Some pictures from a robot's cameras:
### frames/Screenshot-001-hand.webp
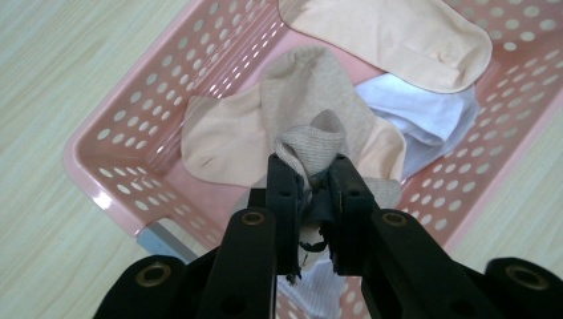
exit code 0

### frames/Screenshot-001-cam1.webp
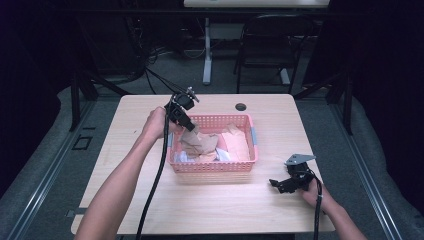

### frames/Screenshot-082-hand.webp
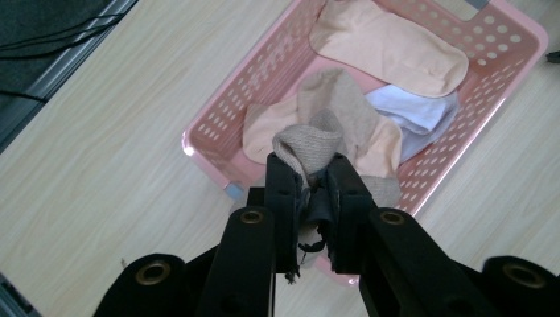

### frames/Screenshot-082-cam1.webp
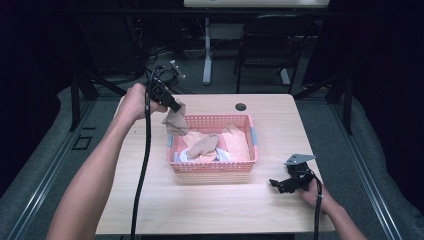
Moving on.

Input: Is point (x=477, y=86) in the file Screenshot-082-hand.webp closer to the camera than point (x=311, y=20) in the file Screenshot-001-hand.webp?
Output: no
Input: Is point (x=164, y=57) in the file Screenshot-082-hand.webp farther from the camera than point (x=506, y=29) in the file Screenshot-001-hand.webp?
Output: yes
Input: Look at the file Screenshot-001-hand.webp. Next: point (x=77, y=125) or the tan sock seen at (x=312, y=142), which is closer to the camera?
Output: tan sock seen at (x=312, y=142)
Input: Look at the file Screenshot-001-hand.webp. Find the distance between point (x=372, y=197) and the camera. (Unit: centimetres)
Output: 8.0
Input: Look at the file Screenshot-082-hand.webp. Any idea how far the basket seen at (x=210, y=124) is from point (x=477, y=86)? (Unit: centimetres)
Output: 29.8
